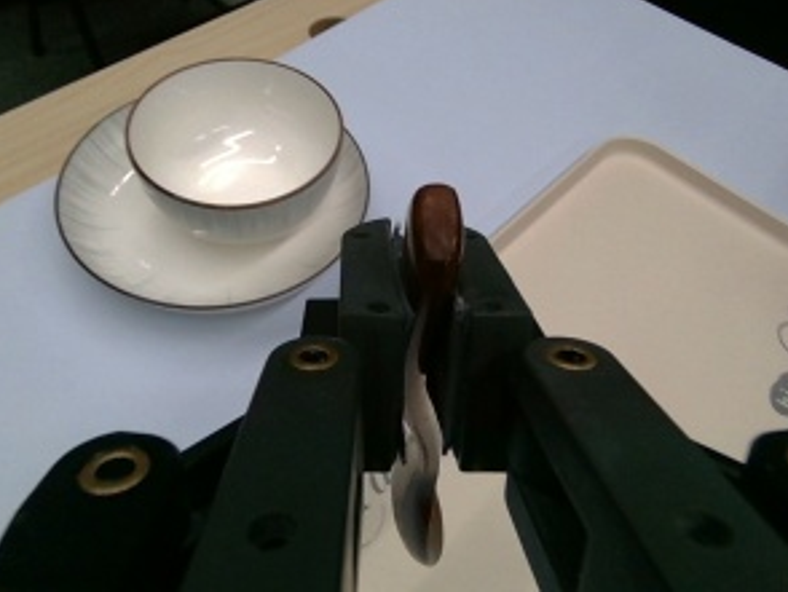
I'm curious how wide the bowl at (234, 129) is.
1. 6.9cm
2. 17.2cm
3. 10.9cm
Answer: 3. 10.9cm
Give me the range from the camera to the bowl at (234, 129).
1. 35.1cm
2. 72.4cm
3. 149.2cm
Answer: 1. 35.1cm
